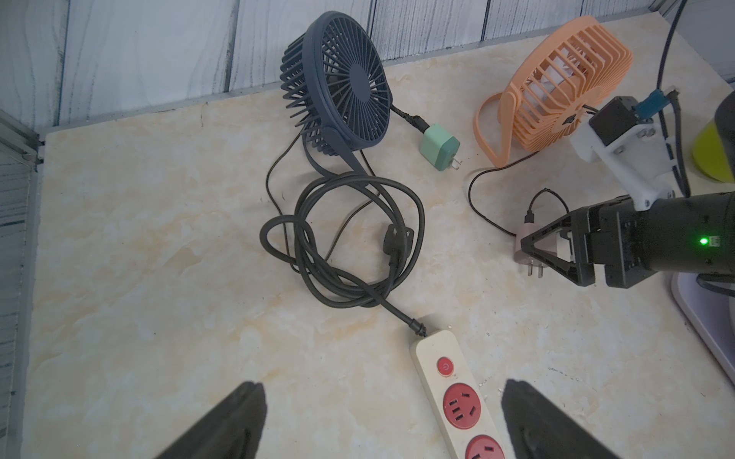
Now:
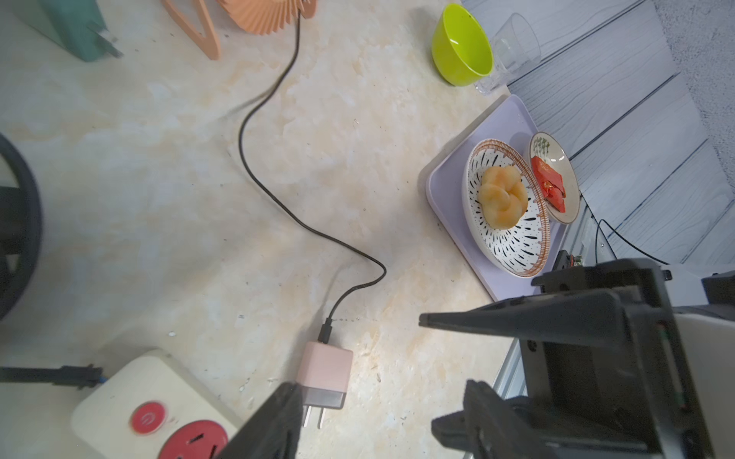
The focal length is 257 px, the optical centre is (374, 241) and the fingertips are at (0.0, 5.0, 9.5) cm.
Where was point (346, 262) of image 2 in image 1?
[572, 325]
